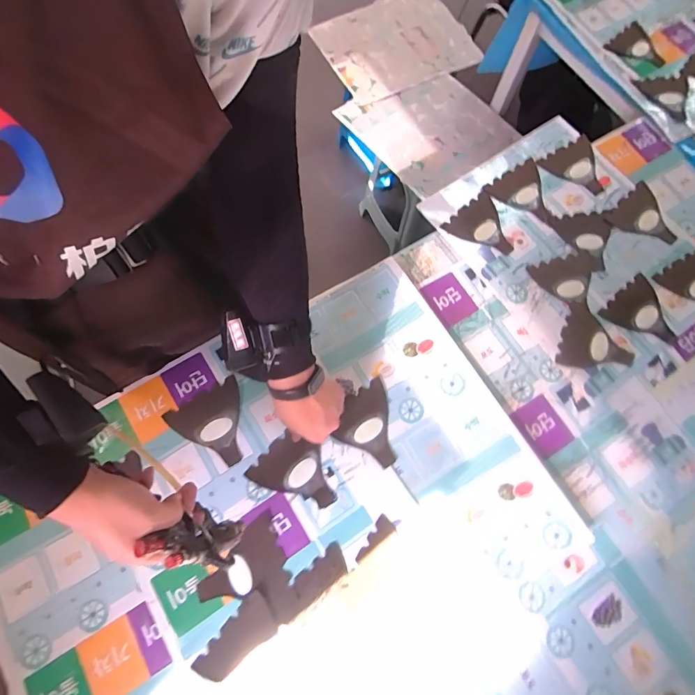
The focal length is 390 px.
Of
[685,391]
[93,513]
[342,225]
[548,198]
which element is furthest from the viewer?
[342,225]

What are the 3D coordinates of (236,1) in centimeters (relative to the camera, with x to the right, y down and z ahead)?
(-6.6, -20.8, 23.5)

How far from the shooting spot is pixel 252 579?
54.1cm

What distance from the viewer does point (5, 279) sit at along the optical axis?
282mm

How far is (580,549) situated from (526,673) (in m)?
0.178

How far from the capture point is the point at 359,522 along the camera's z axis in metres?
0.568

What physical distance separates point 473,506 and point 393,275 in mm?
388

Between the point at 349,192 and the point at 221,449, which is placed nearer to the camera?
the point at 221,449

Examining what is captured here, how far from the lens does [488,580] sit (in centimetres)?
54.9

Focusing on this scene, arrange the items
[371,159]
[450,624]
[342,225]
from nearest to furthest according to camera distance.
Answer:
[450,624] → [371,159] → [342,225]

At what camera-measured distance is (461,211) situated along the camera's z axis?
2.476 feet

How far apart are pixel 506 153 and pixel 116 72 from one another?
2.615 feet

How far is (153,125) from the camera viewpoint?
8.87 inches

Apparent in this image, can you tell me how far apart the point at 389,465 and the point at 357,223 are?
51.27 inches

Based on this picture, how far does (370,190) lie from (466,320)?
1008 millimetres

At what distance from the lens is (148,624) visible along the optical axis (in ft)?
1.719

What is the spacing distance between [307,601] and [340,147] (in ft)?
5.466

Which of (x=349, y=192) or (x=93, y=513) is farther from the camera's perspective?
(x=349, y=192)

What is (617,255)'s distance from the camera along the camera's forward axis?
2.441ft

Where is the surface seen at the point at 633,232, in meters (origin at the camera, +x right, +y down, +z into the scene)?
(0.564, -0.226, 0.772)

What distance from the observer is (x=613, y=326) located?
68.5 cm

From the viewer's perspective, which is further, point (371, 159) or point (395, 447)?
point (371, 159)

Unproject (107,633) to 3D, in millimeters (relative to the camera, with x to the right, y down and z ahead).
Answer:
(-318, 380, 519)
